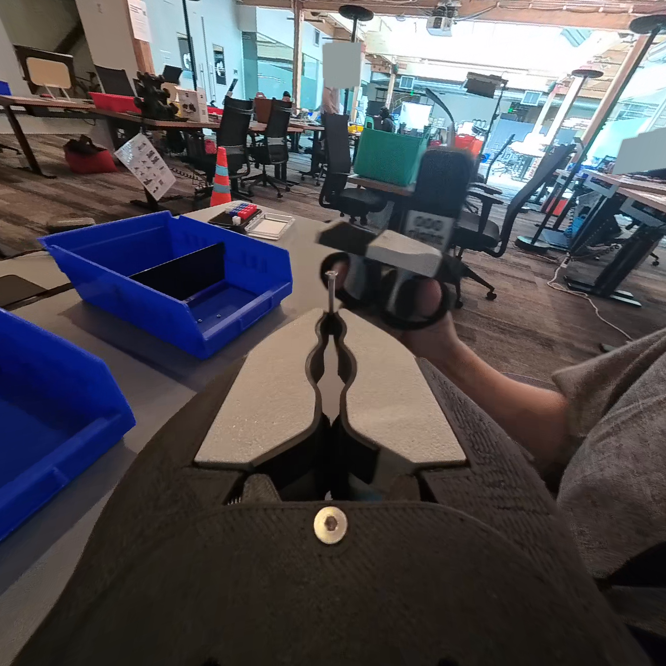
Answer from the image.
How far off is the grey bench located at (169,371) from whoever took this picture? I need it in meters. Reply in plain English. Seen from the camera, the grey bench located at (169,371) lies at a depth of 0.368 meters.
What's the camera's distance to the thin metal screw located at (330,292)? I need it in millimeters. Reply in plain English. The thin metal screw located at (330,292) appears at a camera distance of 191 millimeters.
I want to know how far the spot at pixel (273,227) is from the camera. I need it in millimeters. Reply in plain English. From the viewpoint of this photo, the spot at pixel (273,227) is 832 millimeters away.
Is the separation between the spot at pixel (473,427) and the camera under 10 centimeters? Yes
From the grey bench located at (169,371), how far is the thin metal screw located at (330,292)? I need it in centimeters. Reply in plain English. The actual distance between the grey bench located at (169,371) and the thin metal screw located at (330,292) is close to 28.9 centimeters.
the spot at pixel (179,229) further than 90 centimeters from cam No
